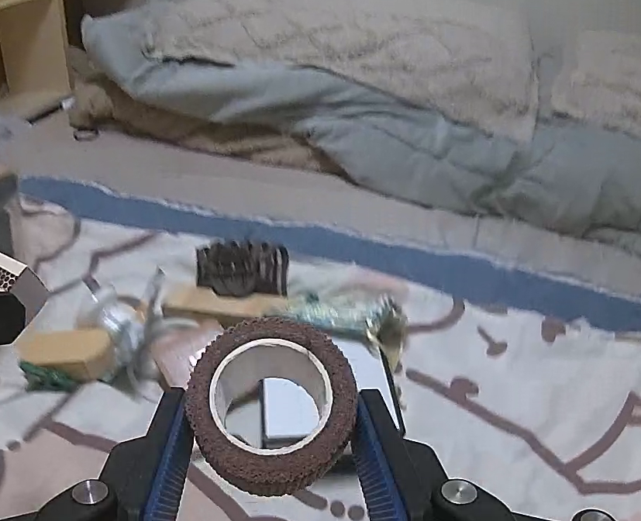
Input: What depth would a depth sensor at the camera report for the surface at (536, 272)?
1. 0.520 m 2. 0.877 m
Output: 1. 0.520 m
Input: Of the surface at (236, 301) and the surface at (226, 62), which is a longer way from the camera?
1. the surface at (236, 301) 2. the surface at (226, 62)
Output: 2. the surface at (226, 62)
Input: distance camera the surface at (516, 130)
1. 0.637 m 2. 0.984 m 3. 1.521 m
Output: 1. 0.637 m
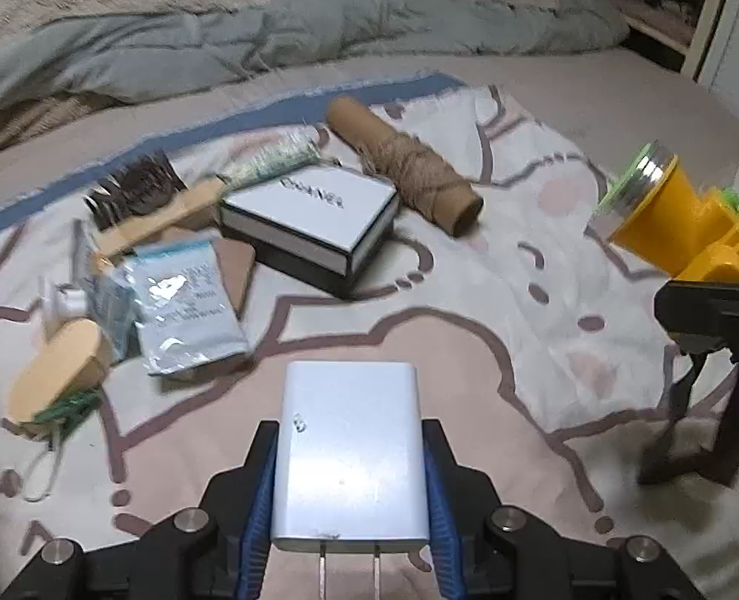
Input: What depth would a depth sensor at the camera report for the surface at (352, 333)?
1. 0.313 m 2. 0.573 m 3. 1.921 m 4. 1.049 m
Output: 1. 0.313 m
Input: Of the surface at (689, 158) and the surface at (458, 297), which is a longer way from the camera?
1. the surface at (689, 158) 2. the surface at (458, 297)
Output: 1. the surface at (689, 158)
Input: distance camera the surface at (436, 403)
1. 0.280 m 2. 0.518 m
Output: 1. 0.280 m
